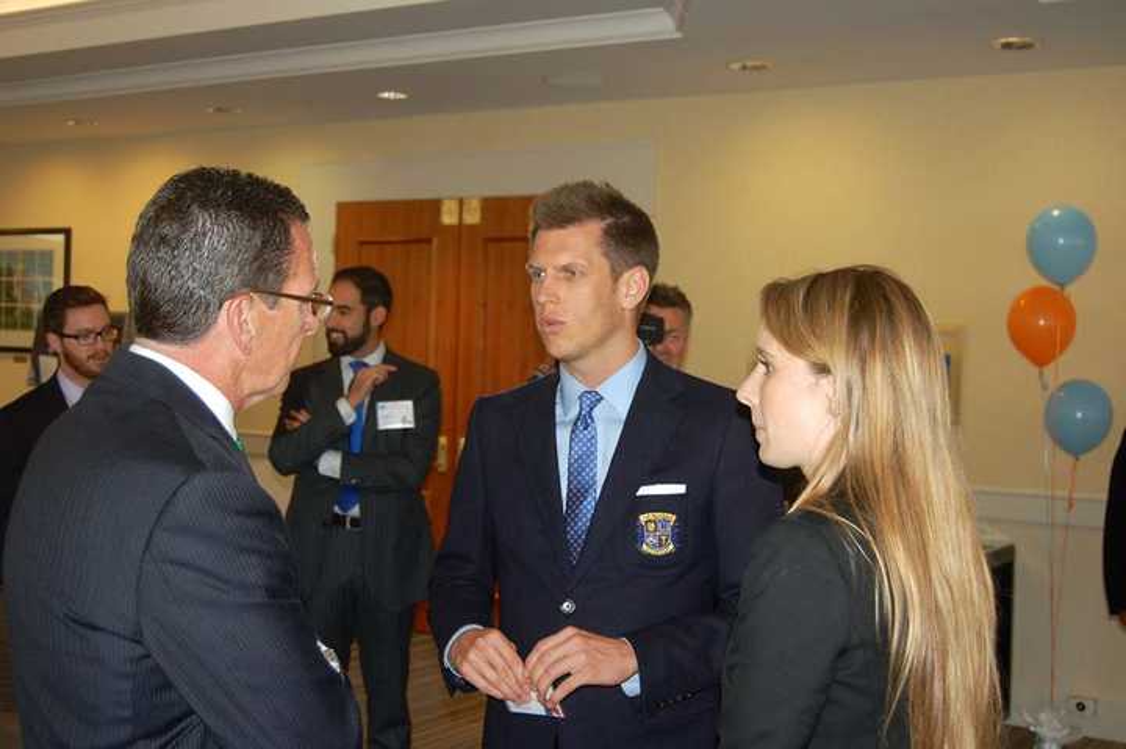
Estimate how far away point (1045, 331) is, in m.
4.672
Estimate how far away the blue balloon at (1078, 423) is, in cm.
457.4
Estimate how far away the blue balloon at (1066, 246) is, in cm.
457.8
